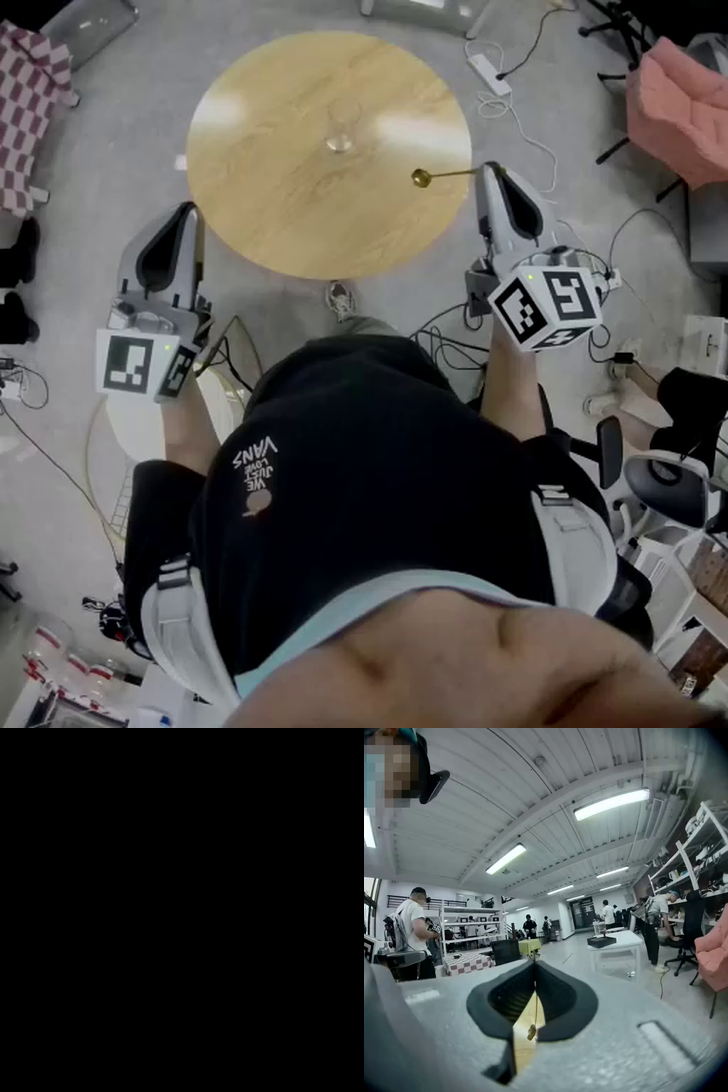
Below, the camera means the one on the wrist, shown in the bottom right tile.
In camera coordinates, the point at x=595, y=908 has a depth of 575cm.
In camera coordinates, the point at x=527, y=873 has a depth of 376cm.
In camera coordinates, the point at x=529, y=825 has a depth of 177cm.
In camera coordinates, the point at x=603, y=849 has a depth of 277cm.
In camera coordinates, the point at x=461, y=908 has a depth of 247cm.
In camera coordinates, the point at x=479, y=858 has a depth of 217cm.
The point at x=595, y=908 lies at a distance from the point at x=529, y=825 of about 523cm.
